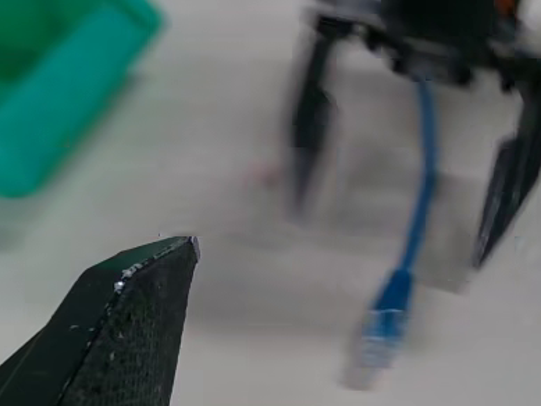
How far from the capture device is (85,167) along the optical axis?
256 millimetres

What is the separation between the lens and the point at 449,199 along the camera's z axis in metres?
0.227

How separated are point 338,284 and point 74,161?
135 mm

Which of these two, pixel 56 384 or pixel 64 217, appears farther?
pixel 64 217

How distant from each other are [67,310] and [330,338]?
13.4 centimetres

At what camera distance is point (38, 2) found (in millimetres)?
279

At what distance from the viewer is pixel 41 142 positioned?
8.97 inches

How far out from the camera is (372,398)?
0.177 metres

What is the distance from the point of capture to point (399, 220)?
223mm

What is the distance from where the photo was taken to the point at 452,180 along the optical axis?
234 millimetres

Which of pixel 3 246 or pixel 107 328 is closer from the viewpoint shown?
pixel 107 328

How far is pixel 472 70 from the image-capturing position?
194 mm

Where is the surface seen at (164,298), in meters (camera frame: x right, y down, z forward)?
(-0.016, 0.015, 0.086)

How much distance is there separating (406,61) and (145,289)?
0.513ft

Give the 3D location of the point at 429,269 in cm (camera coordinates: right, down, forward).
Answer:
(6.1, 2.6, 20.7)

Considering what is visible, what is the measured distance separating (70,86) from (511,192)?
0.183m

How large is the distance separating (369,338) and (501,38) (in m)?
0.117

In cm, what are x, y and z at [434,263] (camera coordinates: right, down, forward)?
(6.4, 2.4, 20.8)

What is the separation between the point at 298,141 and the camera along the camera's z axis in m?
0.216
